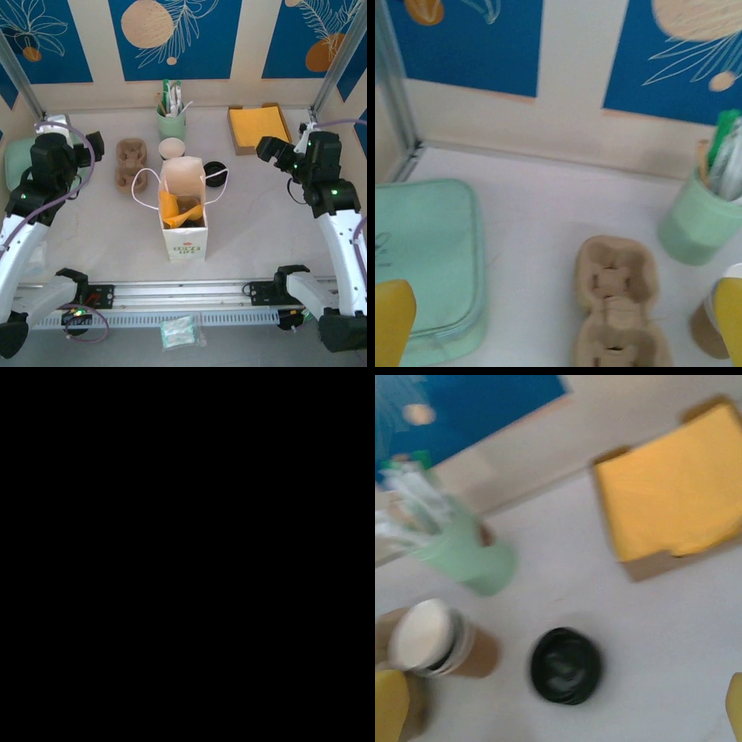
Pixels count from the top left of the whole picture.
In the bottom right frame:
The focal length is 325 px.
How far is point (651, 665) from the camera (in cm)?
37.9
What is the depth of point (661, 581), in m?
0.42
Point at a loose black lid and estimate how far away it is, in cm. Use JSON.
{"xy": [566, 665], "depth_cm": 39.6}
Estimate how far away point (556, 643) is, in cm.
40.9
